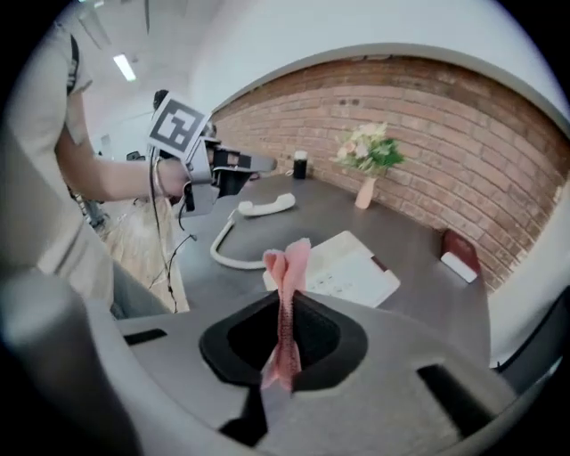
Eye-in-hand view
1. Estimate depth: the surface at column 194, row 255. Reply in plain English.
The estimated depth of the surface at column 194, row 255 from the camera is 31.0 centimeters.
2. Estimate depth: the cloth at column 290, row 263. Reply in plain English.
The estimated depth of the cloth at column 290, row 263 from the camera is 11.0 centimeters.
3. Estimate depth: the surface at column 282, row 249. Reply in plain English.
The estimated depth of the surface at column 282, row 249 from the camera is 33.9 centimeters.
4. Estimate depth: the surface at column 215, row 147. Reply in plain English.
The estimated depth of the surface at column 215, row 147 from the camera is 15.0 centimeters.
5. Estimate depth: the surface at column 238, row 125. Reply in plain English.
The estimated depth of the surface at column 238, row 125 from the camera is 133.2 centimeters.
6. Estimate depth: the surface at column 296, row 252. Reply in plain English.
The estimated depth of the surface at column 296, row 252 from the camera is 11.4 centimeters.
